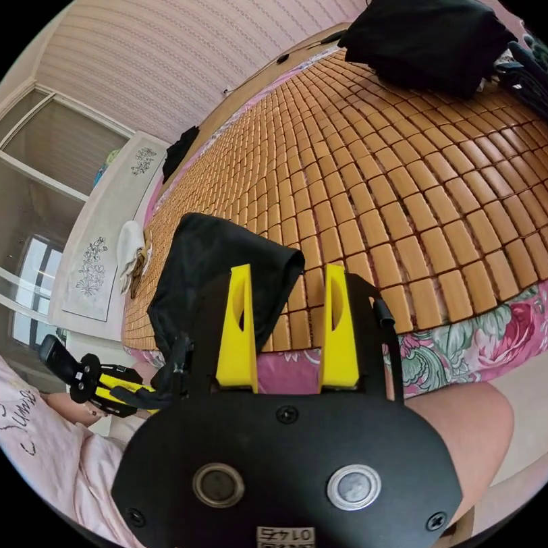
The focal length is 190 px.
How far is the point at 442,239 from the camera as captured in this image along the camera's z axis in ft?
0.429

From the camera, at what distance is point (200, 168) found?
752 millimetres

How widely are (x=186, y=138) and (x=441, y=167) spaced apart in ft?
6.435

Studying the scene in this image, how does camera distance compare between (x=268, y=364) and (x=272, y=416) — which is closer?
(x=272, y=416)

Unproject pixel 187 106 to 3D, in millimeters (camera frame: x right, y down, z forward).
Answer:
(-920, -1671, 1365)

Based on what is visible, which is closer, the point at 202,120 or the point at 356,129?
the point at 356,129

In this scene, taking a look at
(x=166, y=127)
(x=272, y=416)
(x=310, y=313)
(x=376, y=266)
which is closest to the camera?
(x=272, y=416)

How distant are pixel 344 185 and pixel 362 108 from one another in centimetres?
18.2

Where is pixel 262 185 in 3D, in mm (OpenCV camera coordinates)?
(-25, -171, 344)

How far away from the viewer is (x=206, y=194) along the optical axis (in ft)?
1.845

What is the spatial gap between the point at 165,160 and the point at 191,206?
64.28 inches

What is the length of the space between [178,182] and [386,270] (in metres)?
1.170

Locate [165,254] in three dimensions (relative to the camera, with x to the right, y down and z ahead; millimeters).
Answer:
(-415, -72, 657)

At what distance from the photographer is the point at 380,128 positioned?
0.657 ft

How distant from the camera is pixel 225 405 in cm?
4.8

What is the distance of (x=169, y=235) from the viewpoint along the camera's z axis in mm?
702

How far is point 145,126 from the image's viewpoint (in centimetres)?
143.5

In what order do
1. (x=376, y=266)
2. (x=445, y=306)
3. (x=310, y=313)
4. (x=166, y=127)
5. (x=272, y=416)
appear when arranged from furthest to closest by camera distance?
(x=166, y=127) → (x=310, y=313) → (x=376, y=266) → (x=445, y=306) → (x=272, y=416)

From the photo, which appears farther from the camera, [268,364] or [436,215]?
[268,364]

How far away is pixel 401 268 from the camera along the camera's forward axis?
0.503 ft

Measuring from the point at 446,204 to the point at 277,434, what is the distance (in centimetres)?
22.3

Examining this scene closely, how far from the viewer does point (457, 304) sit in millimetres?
112

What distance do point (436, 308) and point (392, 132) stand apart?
0.237 m
